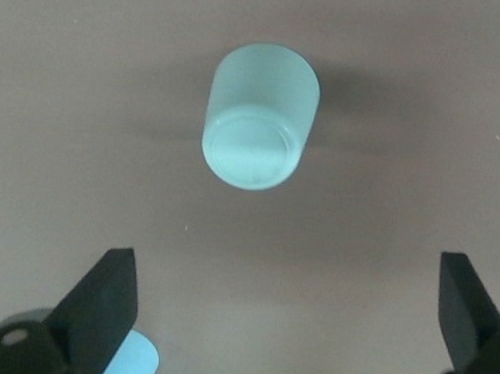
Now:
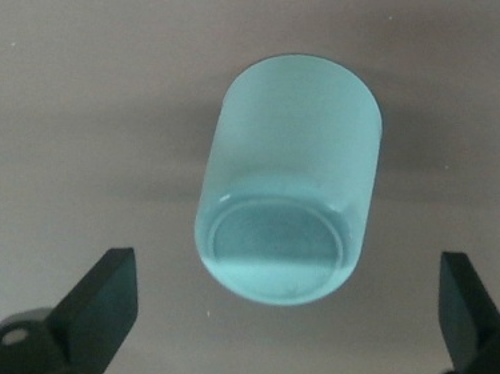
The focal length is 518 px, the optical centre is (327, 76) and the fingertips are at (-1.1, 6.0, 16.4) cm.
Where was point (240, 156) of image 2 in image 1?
[232, 97]
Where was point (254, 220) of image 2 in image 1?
[239, 132]
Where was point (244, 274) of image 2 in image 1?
[229, 164]
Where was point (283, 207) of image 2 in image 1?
[258, 125]
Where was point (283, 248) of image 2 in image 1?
[254, 149]
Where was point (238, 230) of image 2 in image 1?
[228, 137]
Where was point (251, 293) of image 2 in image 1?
[230, 179]
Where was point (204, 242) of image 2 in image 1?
[205, 145]
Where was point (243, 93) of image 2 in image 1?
[233, 64]
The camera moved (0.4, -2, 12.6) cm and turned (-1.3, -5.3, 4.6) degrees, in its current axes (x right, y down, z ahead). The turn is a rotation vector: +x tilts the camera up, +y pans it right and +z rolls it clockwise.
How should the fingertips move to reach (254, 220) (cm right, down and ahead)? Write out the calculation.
In image 1: (239, 132)
Lens distortion: small
Corrected for the turn = (239, 132) rotated by (1.3, 5.3, -4.6) degrees = (292, 124)
Parallax in y = 124 - 220 = -96 px
Pixels from centre = 124 - 76 = 48 px
Depth = (focal length * move down - pixels from centre * move ahead) / parallax = (518 * (-2) - 48 * 12.6) / (-96) = (-1036 - 604.8) / (-96) = -1640.8 / (-96) = 17.1 cm
Right of the camera = (x - centre x) * depth / focal length = (254 - 327) * 17.1 / 518 = -2.4 cm
Down from the camera = (y - centre y) * depth / focal length = (220 - 76) * 17.1 / 518 = 4.8 cm
Offset = (right, down, depth) - fingertips = (-2.4, 4.8, 17.1) - (-1.1, 6.0, 16.4) = (-1.3, -1.2, 0.7) cm
If I closed now, would that point be between the fingertips? maybe
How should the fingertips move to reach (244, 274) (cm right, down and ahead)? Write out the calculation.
In image 1: (229, 164)
Lens distortion: small
Corrected for the turn = (229, 164) rotated by (1.3, 5.3, -4.6) degrees = (285, 156)
Parallax in y = 156 - 274 = -118 px
Pixels from centre = 156 - 76 = 80 px
Depth = (focal length * move down - pixels from centre * move ahead) / parallax = (518 * (-2) - 80 * 12.6) / (-118) = (-1036 - 1008) / (-118) = -2044 / (-118) = 17.3 cm
Right of the camera = (x - centre x) * depth / focal length = (244 - 327) * 17.3 / 518 = -2.8 cm
Down from the camera = (y - centre y) * depth / focal length = (274 - 76) * 17.3 / 518 = 6.6 cm
Offset = (right, down, depth) - fingertips = (-2.8, 6.6, 17.3) - (-1.1, 6.0, 16.4) = (-1.7, 0.6, 0.9) cm
If I closed now, would that point be between the fingertips? maybe
